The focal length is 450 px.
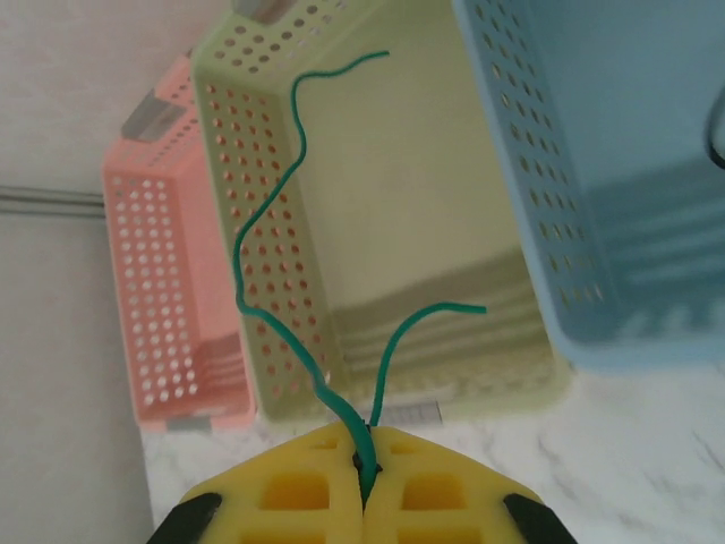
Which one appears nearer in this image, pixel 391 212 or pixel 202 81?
pixel 391 212

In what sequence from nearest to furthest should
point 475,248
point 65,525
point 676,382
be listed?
point 676,382
point 475,248
point 65,525

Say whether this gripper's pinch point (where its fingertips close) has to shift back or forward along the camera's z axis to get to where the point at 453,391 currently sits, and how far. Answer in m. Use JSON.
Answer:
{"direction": "forward", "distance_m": 0.138}

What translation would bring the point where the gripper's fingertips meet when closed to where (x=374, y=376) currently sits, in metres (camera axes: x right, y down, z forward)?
(0.009, 0.041, 0.247)

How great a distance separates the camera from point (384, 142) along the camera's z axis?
1.058ft

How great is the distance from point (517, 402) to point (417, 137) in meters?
0.190

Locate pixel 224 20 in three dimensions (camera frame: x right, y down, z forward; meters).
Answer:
(-0.098, -0.181, 0.315)

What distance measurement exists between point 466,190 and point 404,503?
233 mm

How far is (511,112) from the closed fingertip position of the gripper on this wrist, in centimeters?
16.1

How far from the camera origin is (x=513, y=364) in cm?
26.4

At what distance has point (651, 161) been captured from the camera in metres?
0.216

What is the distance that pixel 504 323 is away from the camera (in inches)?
10.71

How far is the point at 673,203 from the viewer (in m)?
0.212

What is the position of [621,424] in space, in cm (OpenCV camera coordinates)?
(13.7, 7.9, 23.5)

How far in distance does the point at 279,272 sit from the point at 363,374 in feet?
0.335

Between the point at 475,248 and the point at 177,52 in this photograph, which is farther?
the point at 177,52

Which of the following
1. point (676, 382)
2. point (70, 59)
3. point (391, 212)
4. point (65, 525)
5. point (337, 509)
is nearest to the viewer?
point (337, 509)

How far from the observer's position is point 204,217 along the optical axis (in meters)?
0.493

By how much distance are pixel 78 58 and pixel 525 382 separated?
17.82 inches

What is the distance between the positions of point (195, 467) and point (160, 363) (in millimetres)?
159

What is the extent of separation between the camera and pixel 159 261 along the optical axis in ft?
1.633

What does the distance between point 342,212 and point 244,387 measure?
22.3 centimetres

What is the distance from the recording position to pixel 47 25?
0.353 meters

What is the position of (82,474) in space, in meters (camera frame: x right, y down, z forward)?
(-0.401, 0.284, 0.633)

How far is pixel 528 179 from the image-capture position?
7.39 inches

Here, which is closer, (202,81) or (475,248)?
(475,248)

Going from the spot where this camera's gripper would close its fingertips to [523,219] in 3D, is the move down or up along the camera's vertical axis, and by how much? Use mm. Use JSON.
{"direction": "up", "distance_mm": 58}
